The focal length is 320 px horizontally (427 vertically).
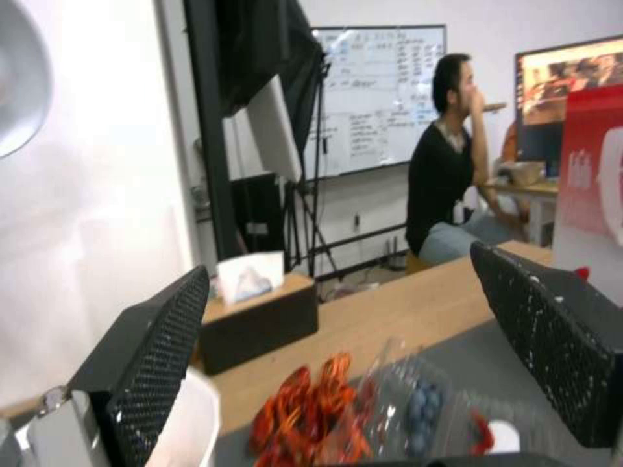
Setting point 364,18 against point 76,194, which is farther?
point 364,18

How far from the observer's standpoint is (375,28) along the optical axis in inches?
102.27

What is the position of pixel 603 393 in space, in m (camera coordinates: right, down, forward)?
(0.062, 0.025, 0.067)

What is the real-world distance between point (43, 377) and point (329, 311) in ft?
1.752

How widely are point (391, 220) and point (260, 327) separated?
9.256ft

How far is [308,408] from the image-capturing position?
1.321ft

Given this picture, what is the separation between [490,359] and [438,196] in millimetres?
1421

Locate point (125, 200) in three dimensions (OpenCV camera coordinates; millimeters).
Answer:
(-331, -47, 563)

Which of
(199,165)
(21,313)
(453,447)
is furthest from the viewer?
(199,165)

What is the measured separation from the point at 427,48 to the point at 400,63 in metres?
0.318

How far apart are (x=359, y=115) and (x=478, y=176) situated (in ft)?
3.907

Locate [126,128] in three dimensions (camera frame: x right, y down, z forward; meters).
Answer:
(-0.321, -0.140, 0.551)

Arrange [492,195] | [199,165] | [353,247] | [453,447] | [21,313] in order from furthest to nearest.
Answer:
[353,247] > [199,165] > [492,195] > [21,313] > [453,447]

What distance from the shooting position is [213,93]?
0.719 metres

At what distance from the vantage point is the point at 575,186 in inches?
18.17

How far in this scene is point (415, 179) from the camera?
1.856 metres

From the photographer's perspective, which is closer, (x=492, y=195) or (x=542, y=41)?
(x=492, y=195)

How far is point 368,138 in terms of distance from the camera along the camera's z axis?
2729 millimetres

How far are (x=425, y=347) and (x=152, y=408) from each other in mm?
522

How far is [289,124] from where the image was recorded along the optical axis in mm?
1171

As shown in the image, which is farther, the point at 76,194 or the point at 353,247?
the point at 353,247

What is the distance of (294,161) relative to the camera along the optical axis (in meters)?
1.189

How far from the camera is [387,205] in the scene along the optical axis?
3.178 m
